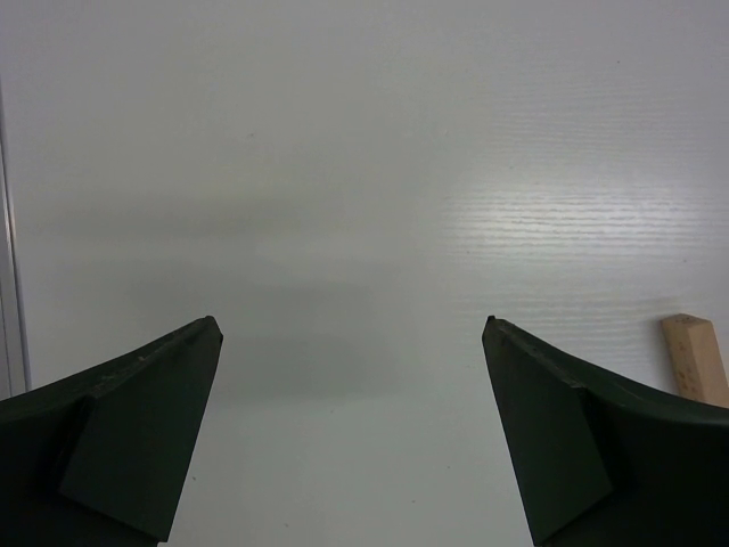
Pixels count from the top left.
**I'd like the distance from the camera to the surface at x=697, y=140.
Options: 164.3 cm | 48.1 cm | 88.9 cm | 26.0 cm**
26.0 cm

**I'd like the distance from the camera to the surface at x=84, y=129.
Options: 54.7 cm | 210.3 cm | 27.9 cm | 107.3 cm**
27.9 cm

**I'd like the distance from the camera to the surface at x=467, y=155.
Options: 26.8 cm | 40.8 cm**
26.8 cm

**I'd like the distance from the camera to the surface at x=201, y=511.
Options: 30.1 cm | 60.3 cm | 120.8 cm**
30.1 cm

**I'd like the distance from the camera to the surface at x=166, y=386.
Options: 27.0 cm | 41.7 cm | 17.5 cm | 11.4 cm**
11.4 cm

